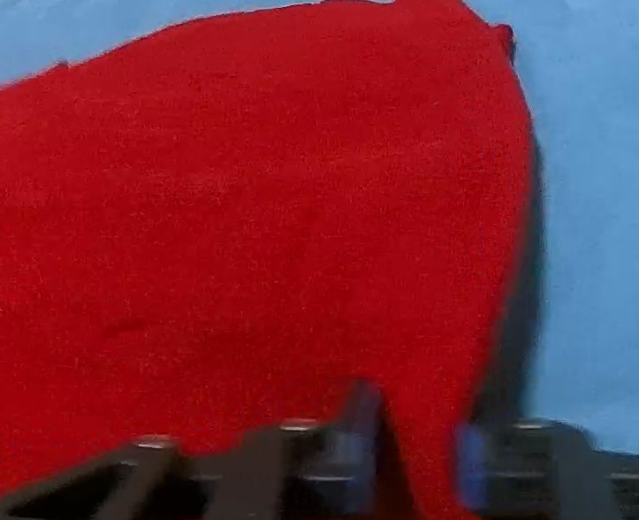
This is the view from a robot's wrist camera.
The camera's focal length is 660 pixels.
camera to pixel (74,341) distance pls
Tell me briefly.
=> Roughly 6.8 in.
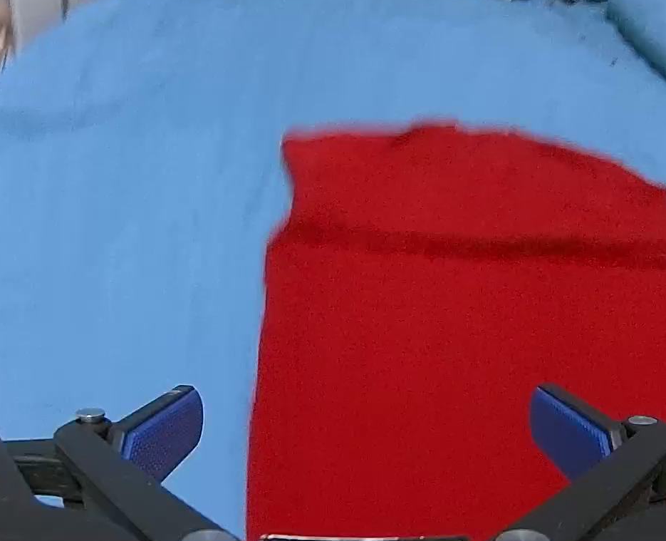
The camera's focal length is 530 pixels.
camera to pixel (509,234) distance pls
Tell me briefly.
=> Roughly 17.1 in.
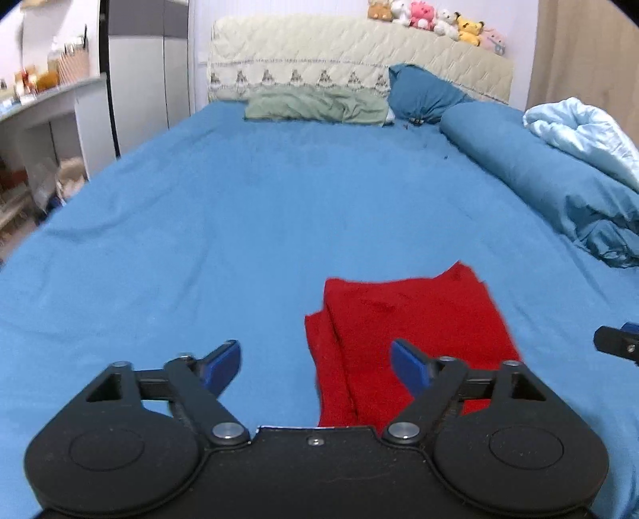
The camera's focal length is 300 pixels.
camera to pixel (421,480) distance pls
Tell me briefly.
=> Roughly 1.8 in.
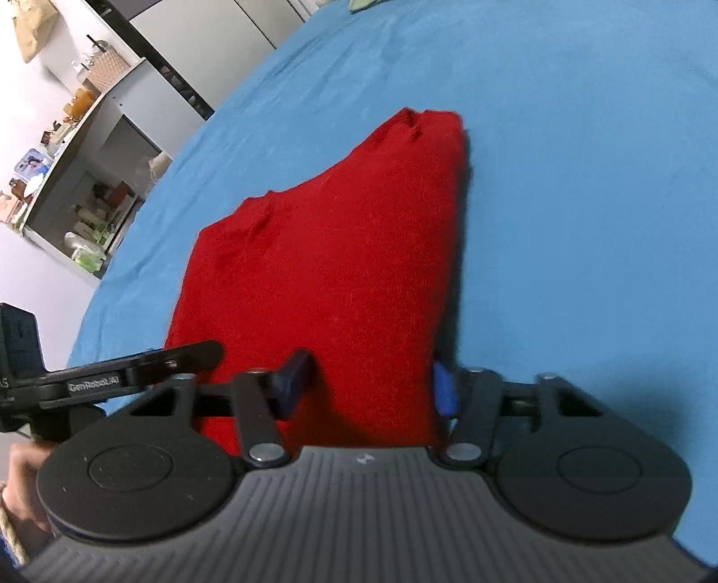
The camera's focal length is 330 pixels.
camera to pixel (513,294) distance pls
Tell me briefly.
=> Roughly 6.0 in.
